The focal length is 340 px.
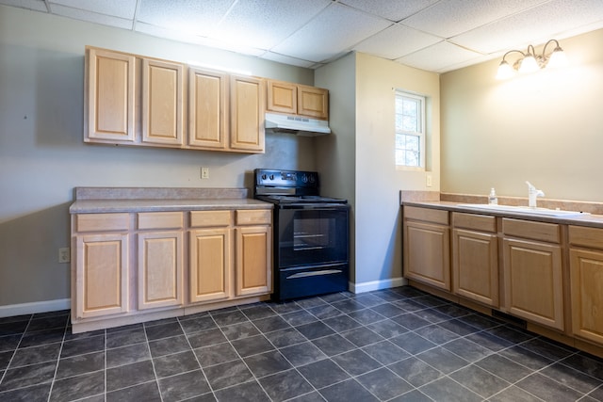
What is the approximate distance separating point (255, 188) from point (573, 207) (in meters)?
2.70

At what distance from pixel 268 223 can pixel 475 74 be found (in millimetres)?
2569

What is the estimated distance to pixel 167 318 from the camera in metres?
2.63

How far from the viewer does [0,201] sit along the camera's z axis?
8.47ft

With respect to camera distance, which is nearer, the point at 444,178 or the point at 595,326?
the point at 595,326

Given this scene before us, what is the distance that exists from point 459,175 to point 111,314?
3.43 m

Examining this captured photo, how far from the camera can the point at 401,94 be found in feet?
12.1

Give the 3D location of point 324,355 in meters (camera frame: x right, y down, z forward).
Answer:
(0.14, 0.93, 2.07)

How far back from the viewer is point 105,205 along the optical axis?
2.43 meters

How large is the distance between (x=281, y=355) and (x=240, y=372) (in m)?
0.29

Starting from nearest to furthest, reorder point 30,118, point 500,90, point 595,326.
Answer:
point 595,326
point 30,118
point 500,90

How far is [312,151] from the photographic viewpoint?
3840 mm

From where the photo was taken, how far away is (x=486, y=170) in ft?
11.1

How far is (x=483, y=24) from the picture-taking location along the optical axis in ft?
8.63

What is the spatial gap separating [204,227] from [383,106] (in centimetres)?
209

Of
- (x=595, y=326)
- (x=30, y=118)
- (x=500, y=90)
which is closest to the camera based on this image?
(x=595, y=326)

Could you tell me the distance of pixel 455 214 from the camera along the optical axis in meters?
2.95

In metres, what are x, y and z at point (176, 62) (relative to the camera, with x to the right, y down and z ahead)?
(-1.03, -1.14, 2.83)

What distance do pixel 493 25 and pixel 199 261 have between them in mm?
2909

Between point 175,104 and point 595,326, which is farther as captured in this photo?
point 175,104

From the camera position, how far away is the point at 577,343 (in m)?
2.20

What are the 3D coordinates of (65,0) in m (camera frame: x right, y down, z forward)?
(-1.68, -1.43, 2.44)

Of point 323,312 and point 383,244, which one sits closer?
point 323,312
